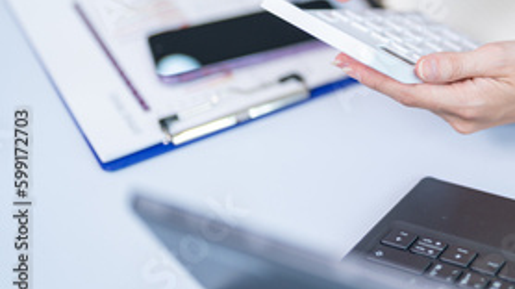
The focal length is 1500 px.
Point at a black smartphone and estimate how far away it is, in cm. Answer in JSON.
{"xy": [228, 43], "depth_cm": 83.7}
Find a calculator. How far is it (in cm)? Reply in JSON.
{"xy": [375, 36], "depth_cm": 75.0}
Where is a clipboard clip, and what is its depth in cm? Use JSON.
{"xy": [234, 108], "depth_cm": 80.5}
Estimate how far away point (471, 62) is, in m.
0.745
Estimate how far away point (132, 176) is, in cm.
77.4
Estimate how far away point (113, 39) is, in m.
0.854
